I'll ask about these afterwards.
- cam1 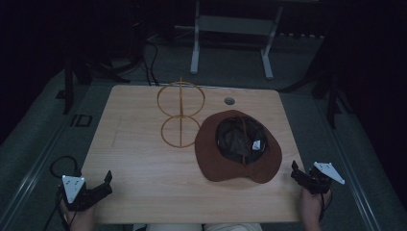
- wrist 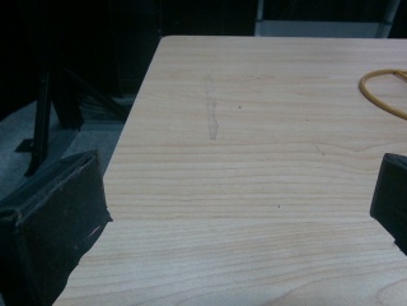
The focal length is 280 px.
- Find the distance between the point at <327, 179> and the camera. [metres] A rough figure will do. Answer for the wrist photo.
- Maybe 0.20 m.
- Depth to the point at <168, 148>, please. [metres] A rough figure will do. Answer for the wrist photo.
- 0.23 m.
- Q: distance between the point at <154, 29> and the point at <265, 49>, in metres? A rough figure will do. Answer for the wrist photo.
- My estimate is 1.47 m.
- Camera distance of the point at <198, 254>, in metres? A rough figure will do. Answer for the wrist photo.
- That's 0.15 m.
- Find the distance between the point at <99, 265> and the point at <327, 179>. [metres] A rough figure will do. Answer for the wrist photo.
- roughly 0.16 m
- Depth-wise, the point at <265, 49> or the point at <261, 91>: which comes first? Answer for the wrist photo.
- The point at <261, 91>, by the look of it.
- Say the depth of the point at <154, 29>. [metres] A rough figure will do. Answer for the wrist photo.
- Roughly 1.75 m from the viewpoint.
